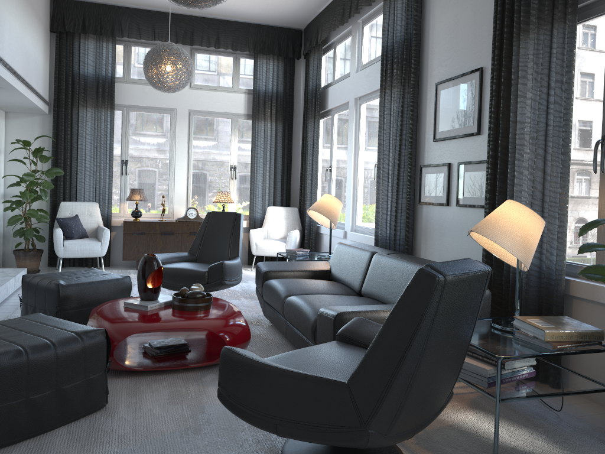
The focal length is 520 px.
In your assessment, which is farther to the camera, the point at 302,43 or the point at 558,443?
the point at 302,43

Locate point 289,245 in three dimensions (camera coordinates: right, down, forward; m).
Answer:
(-0.16, 0.50, 6.55)

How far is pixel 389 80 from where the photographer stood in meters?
4.73

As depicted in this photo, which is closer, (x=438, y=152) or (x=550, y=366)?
(x=550, y=366)

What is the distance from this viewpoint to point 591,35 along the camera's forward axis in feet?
9.28

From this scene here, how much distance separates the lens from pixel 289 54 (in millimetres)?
7252

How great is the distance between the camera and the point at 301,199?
7.15 metres

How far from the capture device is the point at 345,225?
234 inches

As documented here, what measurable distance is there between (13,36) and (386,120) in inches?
133

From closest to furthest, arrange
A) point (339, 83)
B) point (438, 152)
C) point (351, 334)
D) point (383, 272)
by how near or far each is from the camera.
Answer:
point (351, 334) < point (383, 272) < point (438, 152) < point (339, 83)

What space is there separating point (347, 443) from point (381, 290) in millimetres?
1790

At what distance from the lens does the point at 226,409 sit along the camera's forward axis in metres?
2.41

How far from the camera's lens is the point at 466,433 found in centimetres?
228

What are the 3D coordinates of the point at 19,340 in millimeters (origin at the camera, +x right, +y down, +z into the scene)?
(-1175, 556, 2172)

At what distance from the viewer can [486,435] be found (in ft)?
7.43

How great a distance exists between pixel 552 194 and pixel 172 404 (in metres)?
2.24

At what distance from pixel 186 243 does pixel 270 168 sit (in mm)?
1561

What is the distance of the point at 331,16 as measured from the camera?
20.0 feet

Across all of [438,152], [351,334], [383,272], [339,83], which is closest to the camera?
[351,334]

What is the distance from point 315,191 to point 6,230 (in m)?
3.82

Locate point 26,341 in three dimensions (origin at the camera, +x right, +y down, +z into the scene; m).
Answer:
(-1.14, 0.56, 2.15)

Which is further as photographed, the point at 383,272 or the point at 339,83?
the point at 339,83

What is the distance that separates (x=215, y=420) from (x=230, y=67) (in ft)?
18.6
